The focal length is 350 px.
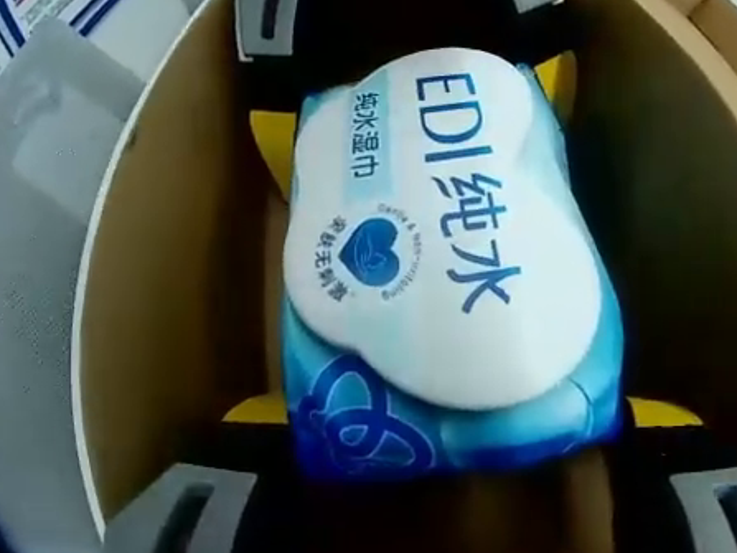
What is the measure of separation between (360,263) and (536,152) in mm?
52

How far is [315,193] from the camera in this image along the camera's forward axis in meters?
0.09

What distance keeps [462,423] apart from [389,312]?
2.7 centimetres

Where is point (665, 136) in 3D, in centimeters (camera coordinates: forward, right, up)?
(6.1, 7.7, 3.7)

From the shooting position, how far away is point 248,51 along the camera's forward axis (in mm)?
103

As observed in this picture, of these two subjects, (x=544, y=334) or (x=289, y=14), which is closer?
(x=544, y=334)

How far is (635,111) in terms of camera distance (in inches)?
2.80

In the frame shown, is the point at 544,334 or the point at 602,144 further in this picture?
the point at 602,144

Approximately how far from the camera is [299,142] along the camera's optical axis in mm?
96

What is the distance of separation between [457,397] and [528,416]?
0.02 metres

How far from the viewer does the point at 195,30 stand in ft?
0.33

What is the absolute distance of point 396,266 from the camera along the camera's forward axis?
72 mm

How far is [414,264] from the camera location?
7.1cm

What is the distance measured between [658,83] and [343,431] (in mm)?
119

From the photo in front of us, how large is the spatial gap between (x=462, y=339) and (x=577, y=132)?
104mm

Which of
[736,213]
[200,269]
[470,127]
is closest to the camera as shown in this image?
[736,213]

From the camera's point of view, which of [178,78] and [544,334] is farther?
[178,78]

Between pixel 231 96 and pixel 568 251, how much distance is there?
0.488ft

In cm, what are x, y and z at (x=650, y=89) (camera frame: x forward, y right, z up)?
(6.2, 7.5, 5.1)

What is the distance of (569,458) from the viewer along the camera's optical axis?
6.1 cm

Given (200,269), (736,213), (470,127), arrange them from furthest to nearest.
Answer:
(200,269), (470,127), (736,213)

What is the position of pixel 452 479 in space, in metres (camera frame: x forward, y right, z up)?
(0.066, 0.016, -0.045)

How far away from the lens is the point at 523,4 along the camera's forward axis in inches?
3.47
